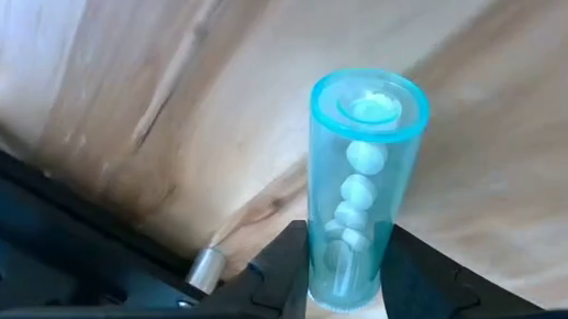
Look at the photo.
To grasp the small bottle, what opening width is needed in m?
Around 0.022 m across.
